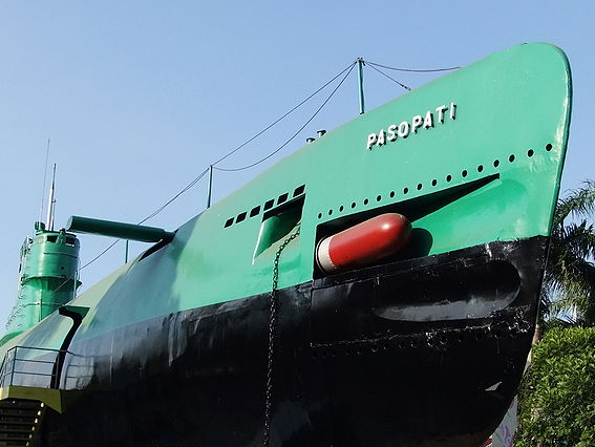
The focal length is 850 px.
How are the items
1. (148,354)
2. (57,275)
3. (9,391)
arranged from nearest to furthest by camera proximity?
(148,354) → (9,391) → (57,275)

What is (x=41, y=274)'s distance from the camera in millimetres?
26082

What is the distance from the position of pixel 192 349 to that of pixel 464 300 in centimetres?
438

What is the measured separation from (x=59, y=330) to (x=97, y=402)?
4.72 metres

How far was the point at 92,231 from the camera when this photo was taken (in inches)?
582

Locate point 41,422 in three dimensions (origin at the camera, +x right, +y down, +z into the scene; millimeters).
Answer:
(-4871, 3788, 16381)

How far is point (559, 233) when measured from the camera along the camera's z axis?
3138 centimetres

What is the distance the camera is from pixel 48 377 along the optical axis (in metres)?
16.9

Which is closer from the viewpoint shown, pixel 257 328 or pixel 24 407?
pixel 257 328

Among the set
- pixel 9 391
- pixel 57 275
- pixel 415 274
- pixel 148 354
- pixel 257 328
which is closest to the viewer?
pixel 415 274

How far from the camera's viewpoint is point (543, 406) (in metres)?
22.4

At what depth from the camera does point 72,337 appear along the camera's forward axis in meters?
16.7

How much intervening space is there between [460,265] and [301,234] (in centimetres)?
239

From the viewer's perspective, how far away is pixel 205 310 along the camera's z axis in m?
11.4

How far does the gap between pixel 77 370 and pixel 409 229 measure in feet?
28.7

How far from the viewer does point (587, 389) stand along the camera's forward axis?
21.7 metres

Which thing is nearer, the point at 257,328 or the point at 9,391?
the point at 257,328

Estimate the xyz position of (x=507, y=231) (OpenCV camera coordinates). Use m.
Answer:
(2.01, 0.08, 8.11)

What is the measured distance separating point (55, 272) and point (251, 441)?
56.8ft

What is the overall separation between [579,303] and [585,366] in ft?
30.0

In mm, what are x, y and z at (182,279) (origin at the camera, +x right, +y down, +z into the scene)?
(-1710, 834, 12722)

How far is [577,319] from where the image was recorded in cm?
3105

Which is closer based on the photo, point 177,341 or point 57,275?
point 177,341
